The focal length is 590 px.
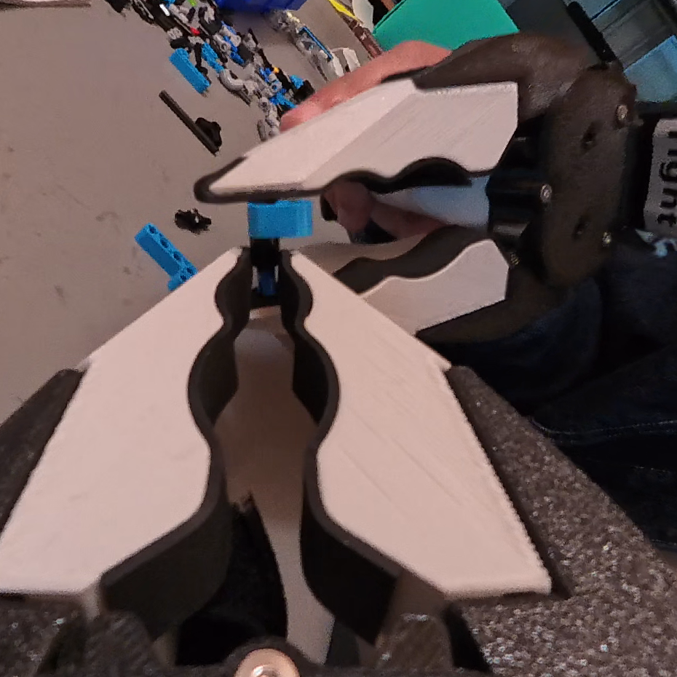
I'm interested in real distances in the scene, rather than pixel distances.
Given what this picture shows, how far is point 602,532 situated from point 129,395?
65mm

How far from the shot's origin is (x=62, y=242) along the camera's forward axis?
0.677ft

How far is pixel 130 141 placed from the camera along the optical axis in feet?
0.924

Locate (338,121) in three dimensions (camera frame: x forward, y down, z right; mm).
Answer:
(148, -56, -2)

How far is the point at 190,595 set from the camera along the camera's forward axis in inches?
2.86

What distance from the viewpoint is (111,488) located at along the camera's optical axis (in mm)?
72

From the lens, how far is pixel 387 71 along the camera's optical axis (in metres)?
0.212

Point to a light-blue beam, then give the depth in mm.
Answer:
(279, 219), 137 mm

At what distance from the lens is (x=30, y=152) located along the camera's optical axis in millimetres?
217

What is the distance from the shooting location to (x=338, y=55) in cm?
82.6

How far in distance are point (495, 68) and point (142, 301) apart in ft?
0.489

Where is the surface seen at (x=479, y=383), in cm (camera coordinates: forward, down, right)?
(9.5, 0.7, 2.1)

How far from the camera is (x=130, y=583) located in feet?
0.210
